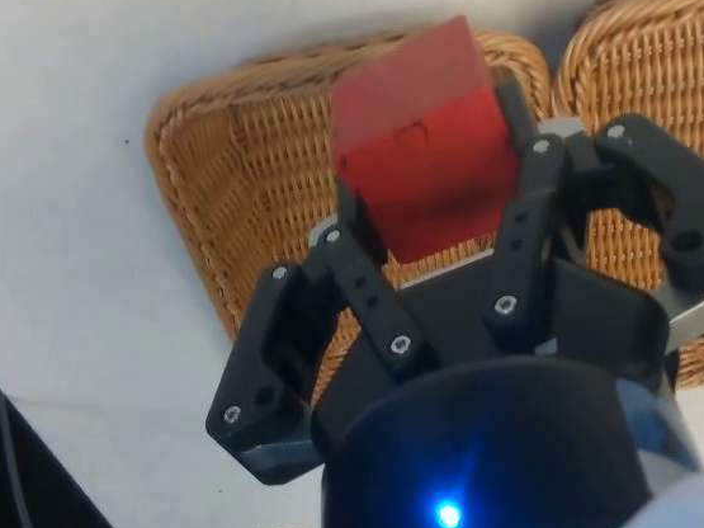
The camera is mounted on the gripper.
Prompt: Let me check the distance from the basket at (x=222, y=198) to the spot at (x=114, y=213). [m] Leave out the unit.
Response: 0.091

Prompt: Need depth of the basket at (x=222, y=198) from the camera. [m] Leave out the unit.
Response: 0.434

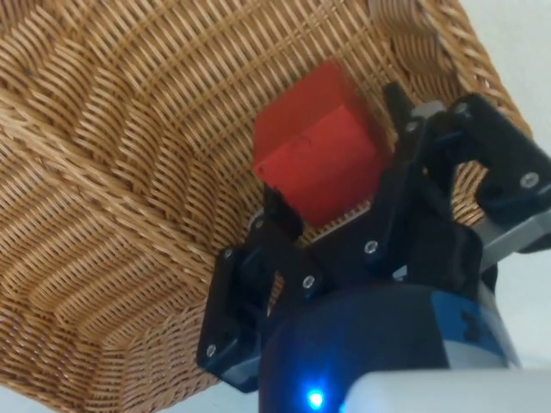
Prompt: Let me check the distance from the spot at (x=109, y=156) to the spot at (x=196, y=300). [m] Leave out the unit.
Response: 0.180

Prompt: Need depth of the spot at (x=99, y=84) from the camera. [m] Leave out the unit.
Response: 0.276

